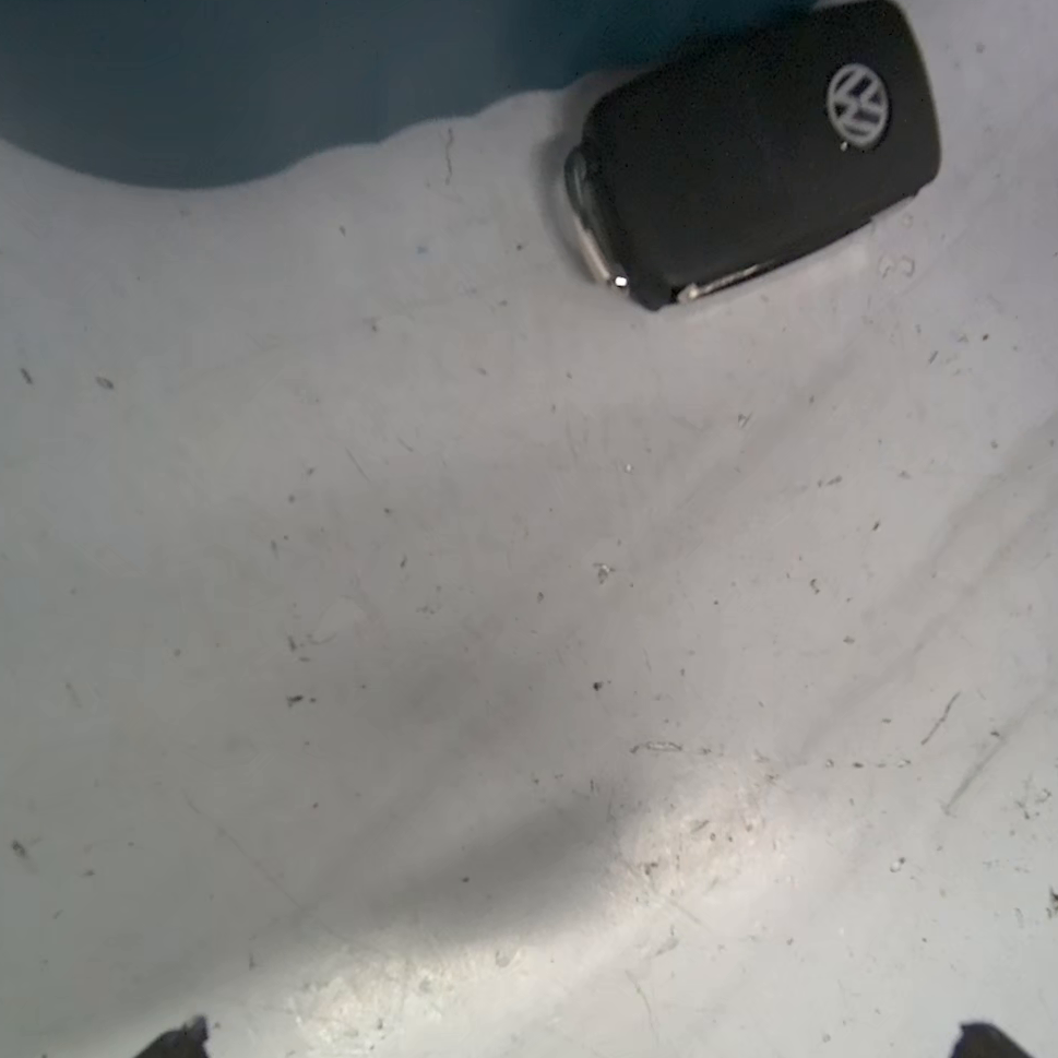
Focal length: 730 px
Lengthwise, the black plastic car key comes in at around 64 millimetres.
The depth at the black plastic car key is 117 millimetres.
